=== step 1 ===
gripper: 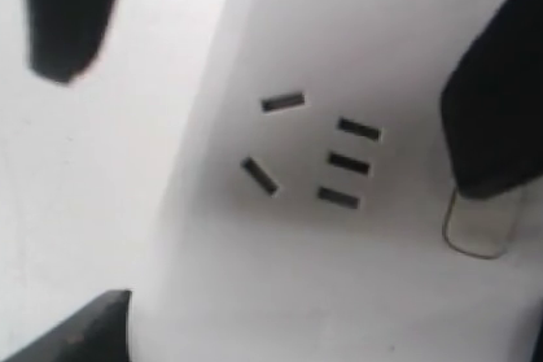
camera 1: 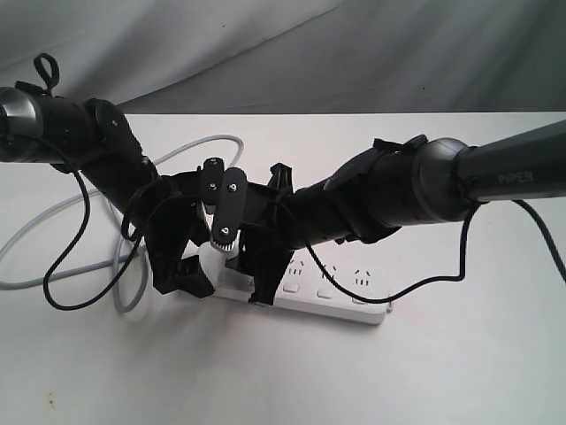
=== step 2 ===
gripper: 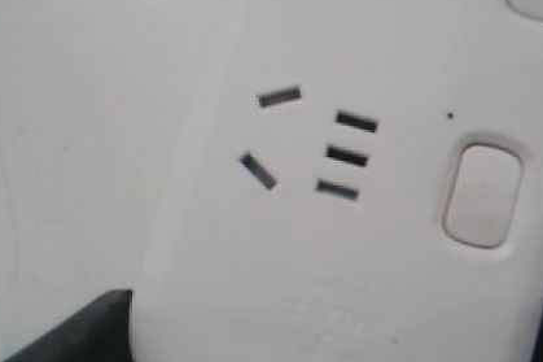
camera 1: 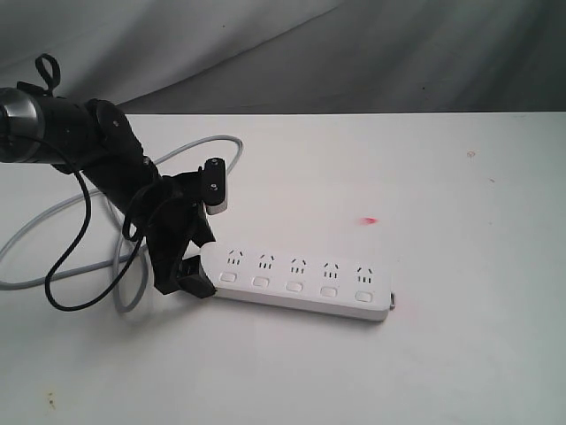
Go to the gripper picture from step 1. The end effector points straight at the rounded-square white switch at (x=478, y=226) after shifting 24 mm right and 28 mm up.
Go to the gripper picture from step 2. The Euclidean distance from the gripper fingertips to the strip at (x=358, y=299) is 18 mm.
